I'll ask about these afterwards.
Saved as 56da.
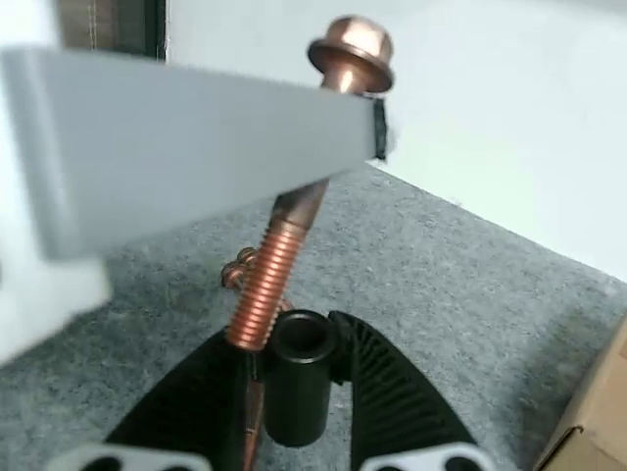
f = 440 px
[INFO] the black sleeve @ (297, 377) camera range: 11.3 cm
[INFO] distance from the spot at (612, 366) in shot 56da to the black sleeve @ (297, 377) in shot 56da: 19.8 cm
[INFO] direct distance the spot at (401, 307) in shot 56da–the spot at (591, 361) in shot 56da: 13.7 cm
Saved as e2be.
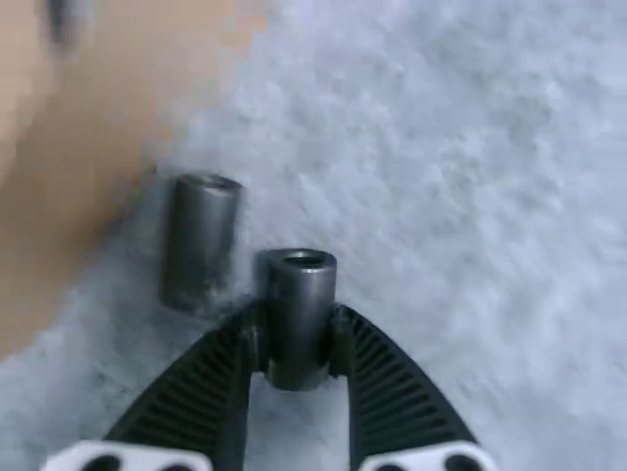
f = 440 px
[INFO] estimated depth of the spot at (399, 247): 13.4 cm
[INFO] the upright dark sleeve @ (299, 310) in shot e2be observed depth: 11.5 cm
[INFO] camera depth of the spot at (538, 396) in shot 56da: 27.2 cm
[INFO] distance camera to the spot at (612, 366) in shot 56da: 23.0 cm
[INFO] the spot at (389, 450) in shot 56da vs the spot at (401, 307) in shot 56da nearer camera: The spot at (389, 450) in shot 56da
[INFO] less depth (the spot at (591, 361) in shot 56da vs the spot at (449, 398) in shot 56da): The spot at (449, 398) in shot 56da
